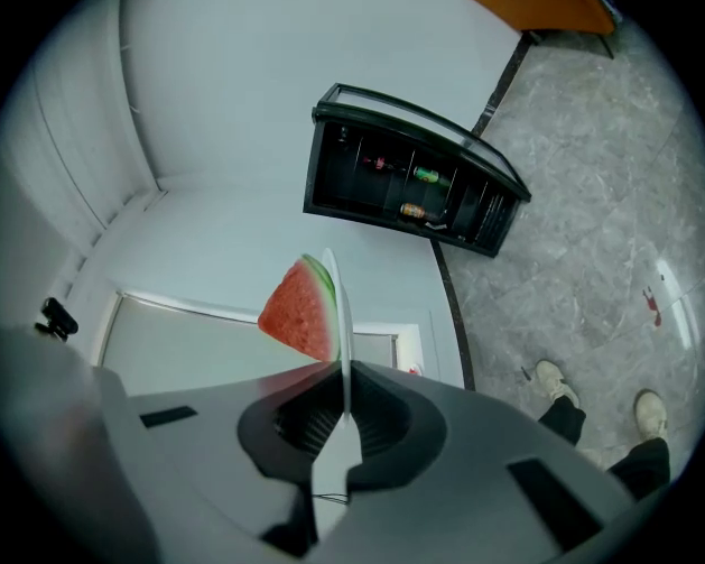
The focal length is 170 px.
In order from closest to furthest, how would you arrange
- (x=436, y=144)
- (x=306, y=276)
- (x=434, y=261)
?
(x=306, y=276) < (x=436, y=144) < (x=434, y=261)

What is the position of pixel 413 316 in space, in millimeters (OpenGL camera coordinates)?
(343, -197, -918)

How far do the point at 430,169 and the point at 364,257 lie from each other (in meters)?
0.610

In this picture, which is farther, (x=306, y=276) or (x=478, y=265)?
(x=478, y=265)

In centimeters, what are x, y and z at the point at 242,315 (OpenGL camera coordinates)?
(-59.6, -18.3, -81.8)

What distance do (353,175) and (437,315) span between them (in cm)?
91.3

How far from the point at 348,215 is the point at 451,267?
923mm

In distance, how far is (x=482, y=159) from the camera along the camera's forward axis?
0.478 m

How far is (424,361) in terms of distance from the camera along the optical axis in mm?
800

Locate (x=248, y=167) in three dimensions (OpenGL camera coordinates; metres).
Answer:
(-0.773, 0.849, -1.000)

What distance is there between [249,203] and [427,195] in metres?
1.197

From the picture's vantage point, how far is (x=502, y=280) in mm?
736

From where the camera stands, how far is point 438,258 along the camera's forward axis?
121.9 centimetres

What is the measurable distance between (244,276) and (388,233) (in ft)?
3.248

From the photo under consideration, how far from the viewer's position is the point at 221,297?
0.740 m

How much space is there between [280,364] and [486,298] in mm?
1196

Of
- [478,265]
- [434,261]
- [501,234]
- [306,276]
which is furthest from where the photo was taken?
[434,261]

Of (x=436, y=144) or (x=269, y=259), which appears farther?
(x=269, y=259)

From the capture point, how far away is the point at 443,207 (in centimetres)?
80.6

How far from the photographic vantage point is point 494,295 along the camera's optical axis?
77.5 centimetres

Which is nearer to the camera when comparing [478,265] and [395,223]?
[395,223]

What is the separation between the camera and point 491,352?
73.6 cm

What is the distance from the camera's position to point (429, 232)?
0.683 metres
